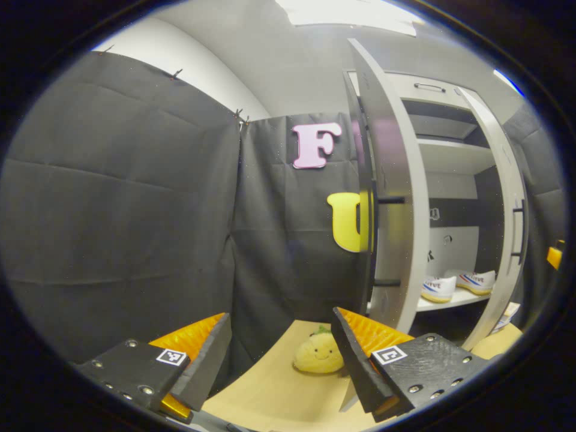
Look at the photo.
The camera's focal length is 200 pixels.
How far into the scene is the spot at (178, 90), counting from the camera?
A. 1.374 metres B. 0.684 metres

B.

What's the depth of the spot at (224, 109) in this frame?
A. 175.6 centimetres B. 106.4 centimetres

B.

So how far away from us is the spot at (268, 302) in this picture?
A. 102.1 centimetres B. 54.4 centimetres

A.

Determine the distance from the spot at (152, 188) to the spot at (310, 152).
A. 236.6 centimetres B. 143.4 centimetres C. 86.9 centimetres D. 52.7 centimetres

C.

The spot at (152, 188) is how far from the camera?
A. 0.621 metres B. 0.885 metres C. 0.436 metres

A.

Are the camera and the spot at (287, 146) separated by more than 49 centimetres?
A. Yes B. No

A.

